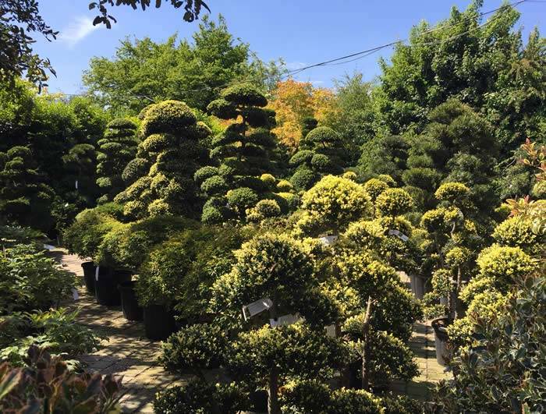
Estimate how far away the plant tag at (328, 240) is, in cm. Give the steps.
Endpoints: (319, 239), (337, 238)
Actual size ≈ 16.8 cm
Size in pixels = √((337 − 319)² + (239 − 238)²) = 18 px
Focal length ≈ 400 px
Distance from the camera = focal length × actual size / size in pixels = 400 × 16.8 / 18 = 373.3 cm
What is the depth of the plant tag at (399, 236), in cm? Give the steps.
Endpoints: (389, 230), (408, 239)
Actual size ≈ 25.8 cm
Size in pixels = √((408 − 389)² + (239 − 230)²) = 21 px
Distance from the camera = focal length × actual size / size in pixels = 400 × 25.8 / 21 = 491.4 cm
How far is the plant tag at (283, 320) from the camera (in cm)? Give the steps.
Endpoints: (269, 324), (300, 317)
Actual size ≈ 22.3 cm
Size in pixels = √((300 − 269)² + (324 − 317)²) = 32 px
Distance from the camera = focal length × actual size / size in pixels = 400 × 22.3 / 32 = 278.8 cm
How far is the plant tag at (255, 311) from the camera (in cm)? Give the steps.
Endpoints: (242, 314), (272, 301)
Actual size ≈ 21.5 cm
Size in pixels = √((272 − 242)² + (314 − 301)²) = 33 px
Distance from the camera = focal length × actual size / size in pixels = 400 × 21.5 / 33 = 260.6 cm
